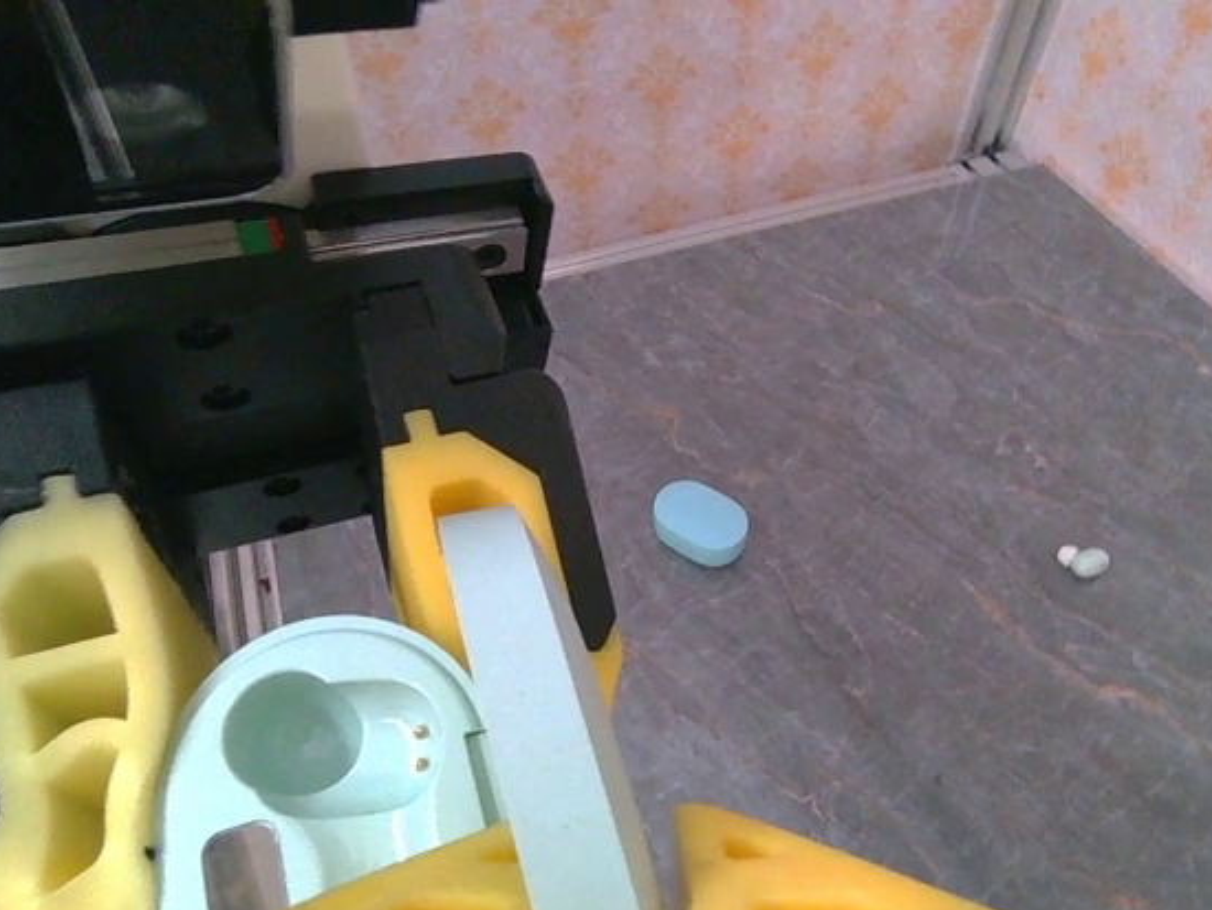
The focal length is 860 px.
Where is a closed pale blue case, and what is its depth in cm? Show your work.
Location: (704, 523)
Endpoints: (653, 500), (744, 545)
Span in pixels = sqrt((744 - 653)^2 + (545 - 500)^2) = 102 px
Real span: about 6.1 cm
Distance from the camera = focal length * real span / span in pixels = 860 * 6.1 / 102 = 51.4 cm
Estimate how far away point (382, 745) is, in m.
0.107
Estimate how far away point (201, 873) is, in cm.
9.5
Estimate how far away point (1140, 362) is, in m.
0.618
